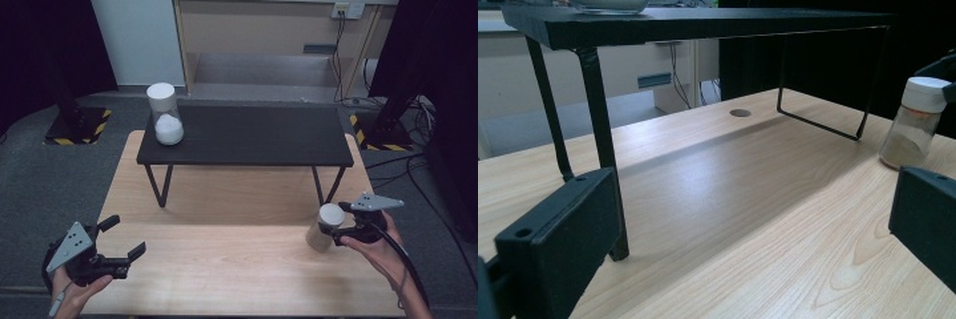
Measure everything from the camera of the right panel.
Input: 40 mm: is the jar seen at 916,122 wider than that?
Output: yes
Input: Whats the length of the jar seen at 916,122
Output: Around 173 mm, longest side.
